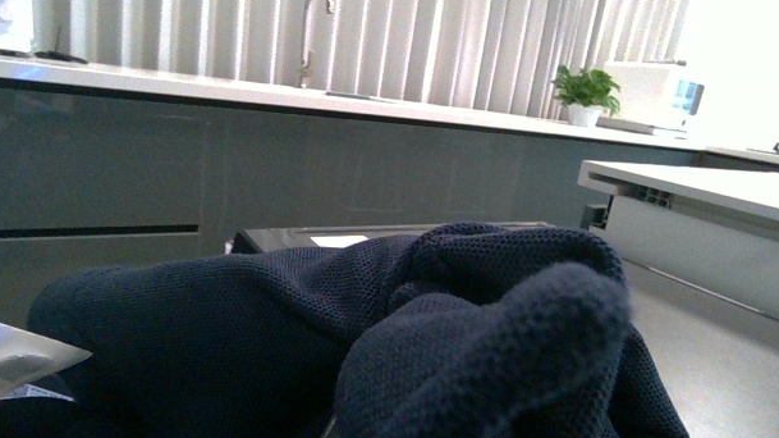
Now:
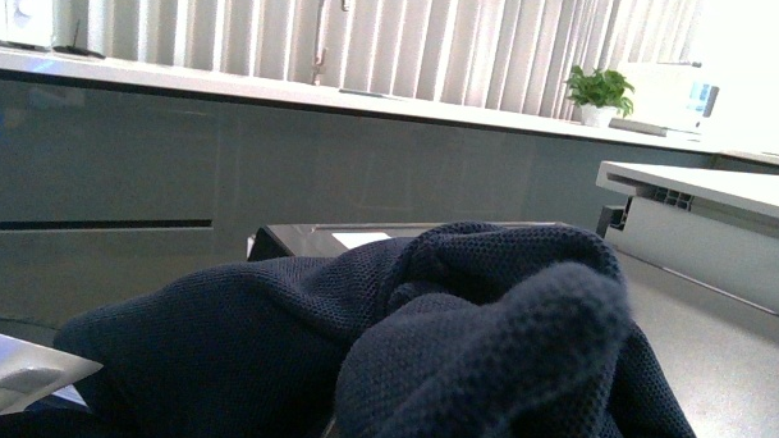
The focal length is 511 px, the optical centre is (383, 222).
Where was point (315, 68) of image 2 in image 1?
[301, 71]
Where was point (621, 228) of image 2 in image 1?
[602, 227]
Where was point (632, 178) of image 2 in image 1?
[613, 177]
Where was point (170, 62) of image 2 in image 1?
[155, 67]
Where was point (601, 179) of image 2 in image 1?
[583, 178]
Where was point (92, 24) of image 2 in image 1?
[74, 30]
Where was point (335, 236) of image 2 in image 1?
[316, 240]
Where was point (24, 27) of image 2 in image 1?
[4, 33]
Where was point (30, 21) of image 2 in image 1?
[10, 26]
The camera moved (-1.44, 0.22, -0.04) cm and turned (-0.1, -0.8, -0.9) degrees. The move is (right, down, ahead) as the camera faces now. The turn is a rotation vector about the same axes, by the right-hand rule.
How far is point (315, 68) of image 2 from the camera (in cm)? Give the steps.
In image 1: (301, 71)
Lens distortion: small
With the camera's turn undone = (301, 71) rotated by (0.1, 0.8, 0.9) degrees = (311, 69)
Parallax in x = 311 - 315 = -4 px, too small to triangulate
Estimated depth ~ 196.3 cm
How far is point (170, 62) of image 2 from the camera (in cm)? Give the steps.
In image 1: (155, 67)
Lens distortion: small
With the camera's turn undone = (155, 67) rotated by (0.1, 0.8, 0.9) degrees = (166, 63)
Parallax in x = 166 - 170 = -4 px, too small to triangulate
Estimated depth ~ 170.8 cm
